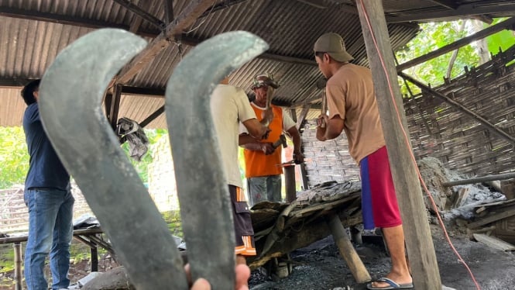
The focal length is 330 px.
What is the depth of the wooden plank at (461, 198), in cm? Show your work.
Edge pixels: (464, 186), (457, 207)
Actual size ≈ 31.7 cm
Size in the image = √((464 − 457)² + (207 − 186)²) = 22 px
Depth = focal length × actual size ÷ size in the image = 330 × 31.7 ÷ 22 = 475.5 cm
